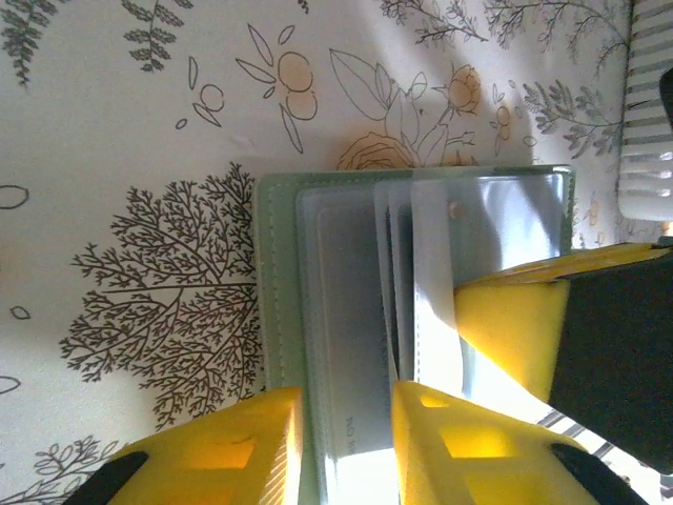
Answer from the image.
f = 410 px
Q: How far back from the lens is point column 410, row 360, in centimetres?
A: 12.6 cm or so.
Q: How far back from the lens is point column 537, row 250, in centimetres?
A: 17.7 cm or so.
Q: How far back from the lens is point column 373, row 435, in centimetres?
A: 12.3 cm or so.
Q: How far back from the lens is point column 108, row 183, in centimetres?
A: 8.4 cm or so.
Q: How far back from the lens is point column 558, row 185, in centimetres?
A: 18.3 cm or so.
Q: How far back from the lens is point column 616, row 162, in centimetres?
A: 23.7 cm or so.
